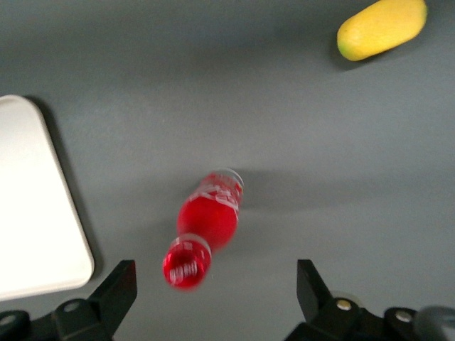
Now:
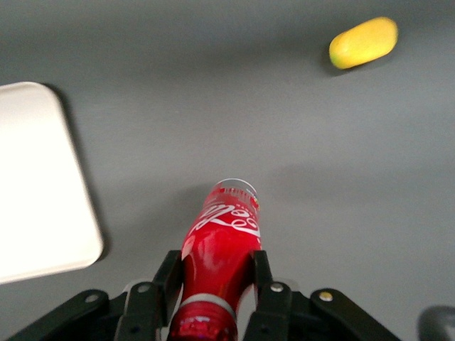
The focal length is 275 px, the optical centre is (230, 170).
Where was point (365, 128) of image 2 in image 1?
[386, 131]
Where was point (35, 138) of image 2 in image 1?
[21, 153]
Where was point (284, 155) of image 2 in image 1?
[286, 166]
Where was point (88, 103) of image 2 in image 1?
[71, 114]
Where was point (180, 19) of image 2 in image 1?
[163, 16]
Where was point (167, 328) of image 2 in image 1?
on the gripper
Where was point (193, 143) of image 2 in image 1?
[183, 154]
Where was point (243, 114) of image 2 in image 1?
[237, 119]
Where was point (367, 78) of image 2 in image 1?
[388, 70]
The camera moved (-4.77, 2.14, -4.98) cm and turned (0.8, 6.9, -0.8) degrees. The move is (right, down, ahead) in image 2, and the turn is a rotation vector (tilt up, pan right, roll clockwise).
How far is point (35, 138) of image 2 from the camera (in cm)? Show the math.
In image 1: (21, 153)
Lens distortion: small
With the camera's turn undone = (21, 153) rotated by (-0.8, -6.9, 0.8) degrees = (-36, 152)
Parallax in x = -36 - 35 = -71 px
Pixels from centre = -36 - 230 = -266 px
Depth = (focal length * move right - pixels from centre * move ahead) / parallax = (275 * (-4.77) - (-266) * (-4.98)) / (-71) = (-1311.75 - 1324.68) / (-71) = -2636.43 / (-71) = 37.1 cm
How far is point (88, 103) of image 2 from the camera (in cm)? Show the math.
In image 1: (71, 114)
Lens distortion: small
With the camera's turn undone = (71, 114) rotated by (-0.8, -6.9, 0.8) degrees = (25, 111)
Parallax in x = 25 - 88 = -63 px
Pixels from centre = 25 - 230 = -205 px
Depth = (focal length * move right - pixels from centre * move ahead) / parallax = (275 * (-4.77) - (-205) * (-4.98)) / (-63) = (-1311.75 - 1020.9) / (-63) = -2332.65 / (-63) = 37.0 cm
